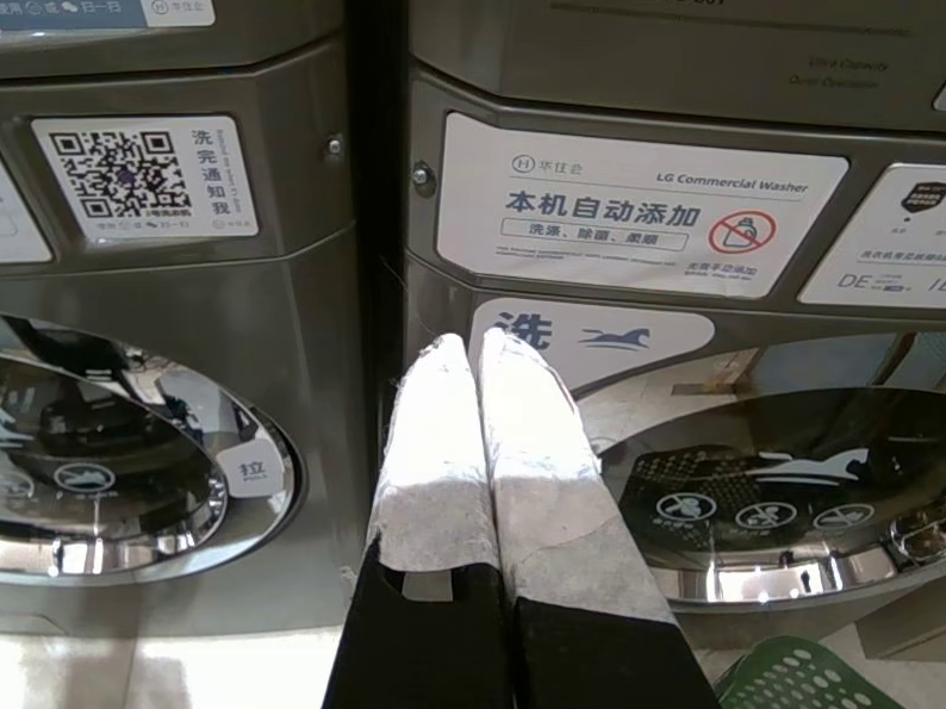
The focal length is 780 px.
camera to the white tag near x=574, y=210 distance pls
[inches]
15.7 in
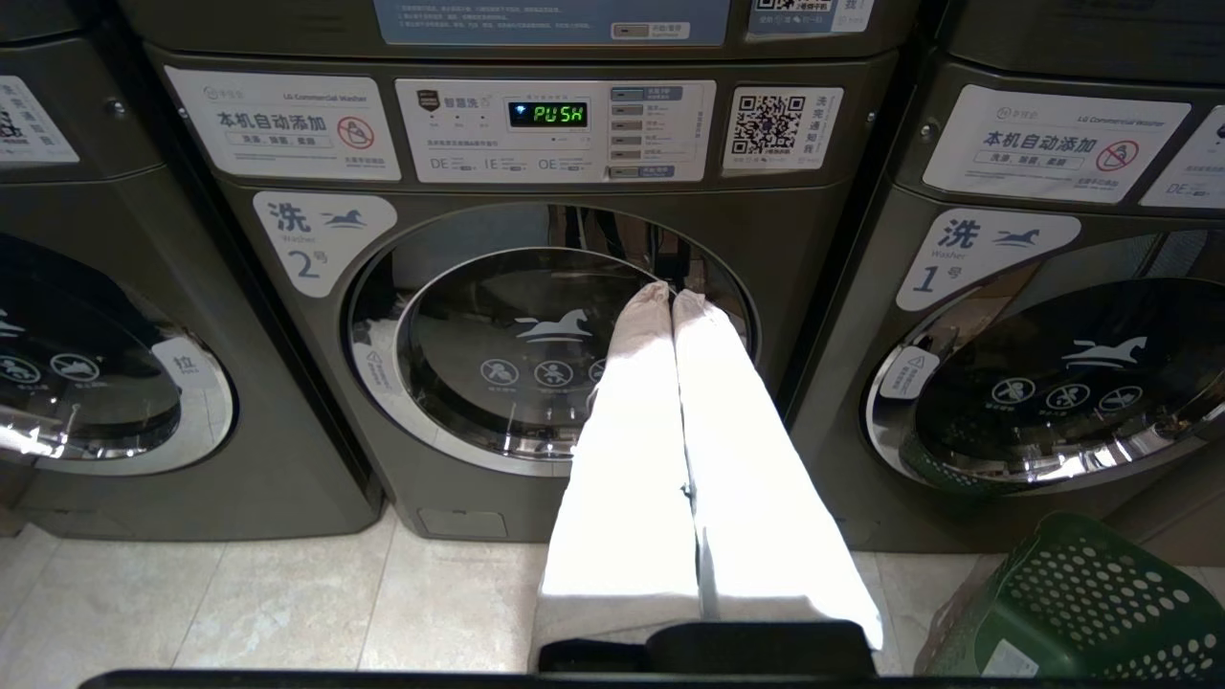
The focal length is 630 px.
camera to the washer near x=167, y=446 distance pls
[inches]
37.7 in
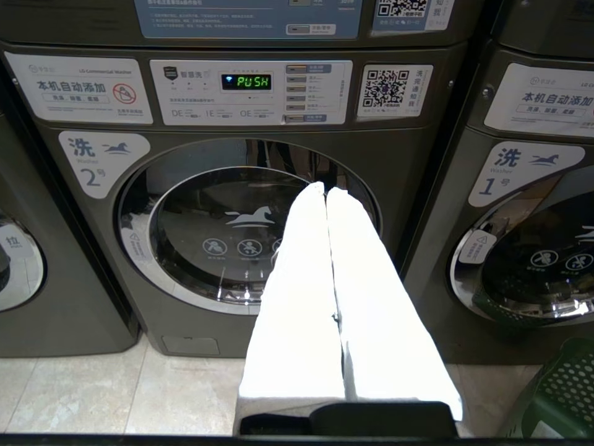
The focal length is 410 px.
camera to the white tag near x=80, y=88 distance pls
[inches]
22.7 in
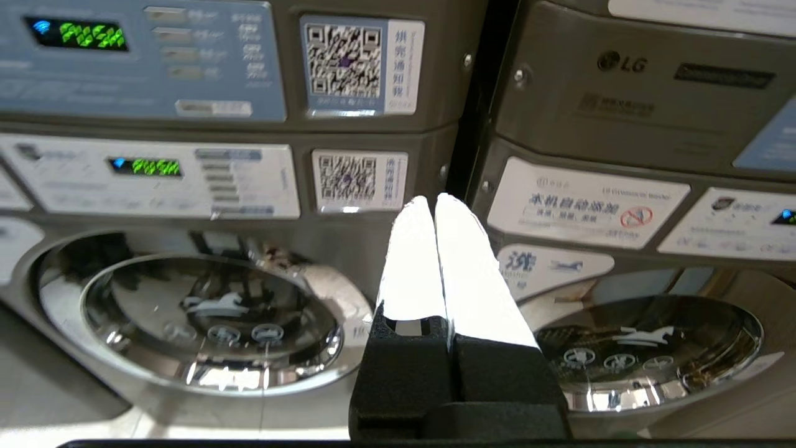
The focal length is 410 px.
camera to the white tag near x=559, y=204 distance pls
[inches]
17.5 in
